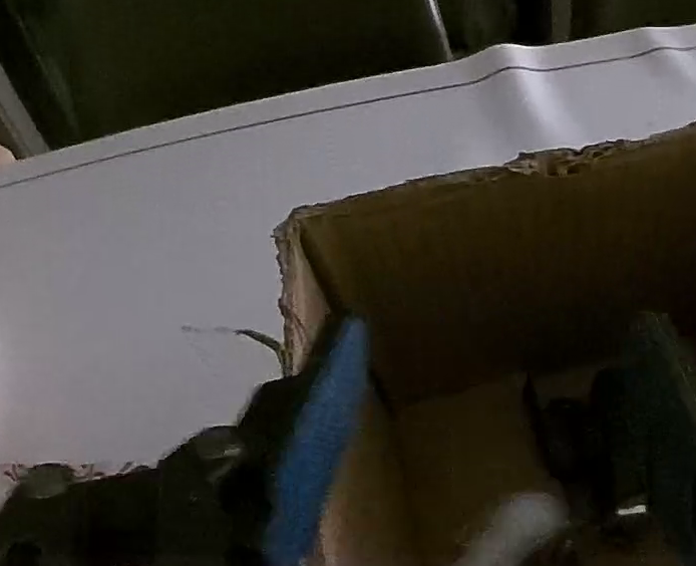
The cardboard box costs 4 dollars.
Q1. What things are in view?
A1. Cardboard box, white surface, blue object, black gripper parts

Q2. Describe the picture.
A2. A dim, blurry view looks down into an open brown cardboard box on a white surface, with dark gripper parts and a blue strip in front.

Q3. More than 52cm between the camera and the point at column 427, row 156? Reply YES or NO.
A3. NO.

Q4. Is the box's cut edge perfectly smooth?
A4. No, the box's edge is rough and torn.

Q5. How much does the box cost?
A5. The box costs 4 dollars.

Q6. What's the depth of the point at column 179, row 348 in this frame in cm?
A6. 36.7

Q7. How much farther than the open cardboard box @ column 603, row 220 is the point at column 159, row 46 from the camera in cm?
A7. 32.6

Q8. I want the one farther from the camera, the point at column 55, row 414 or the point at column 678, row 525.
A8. point at column 55, row 414

